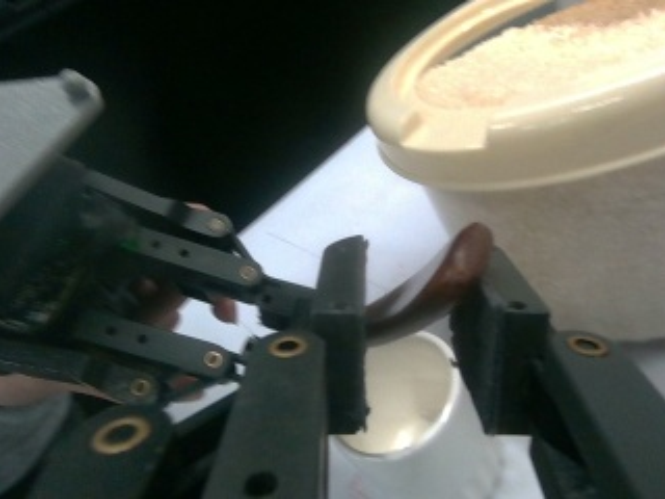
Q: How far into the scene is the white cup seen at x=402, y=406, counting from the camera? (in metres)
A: 0.231 m
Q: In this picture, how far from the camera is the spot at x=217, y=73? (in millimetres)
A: 1142 mm
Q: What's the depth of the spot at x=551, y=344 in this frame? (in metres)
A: 0.067 m
